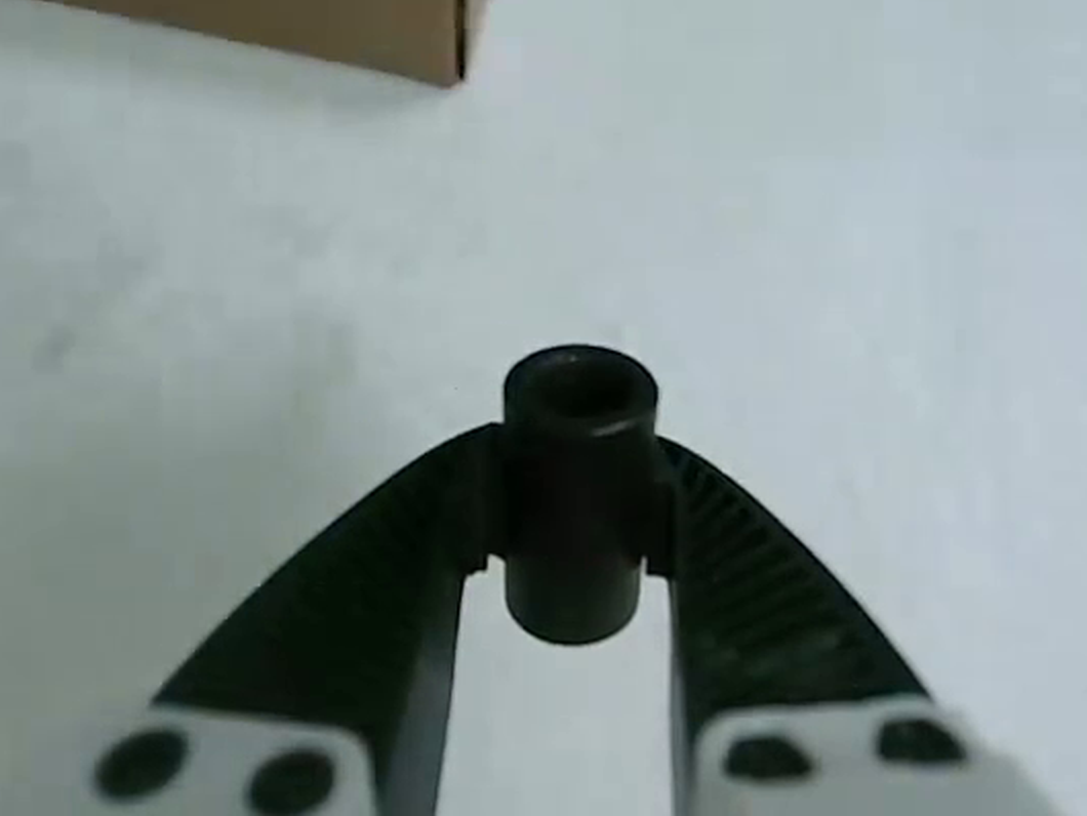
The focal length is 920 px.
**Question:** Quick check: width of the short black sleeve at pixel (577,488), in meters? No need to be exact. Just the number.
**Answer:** 0.02

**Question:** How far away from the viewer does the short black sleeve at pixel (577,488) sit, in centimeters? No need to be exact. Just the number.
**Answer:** 12

